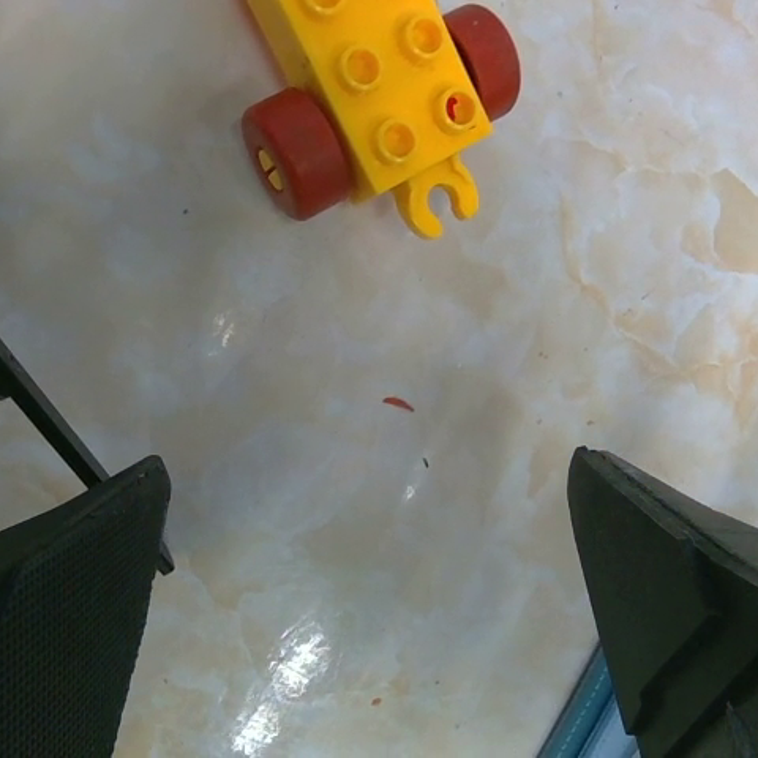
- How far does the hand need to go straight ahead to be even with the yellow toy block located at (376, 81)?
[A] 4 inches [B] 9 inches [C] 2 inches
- C
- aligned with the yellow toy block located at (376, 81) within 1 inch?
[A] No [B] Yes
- A
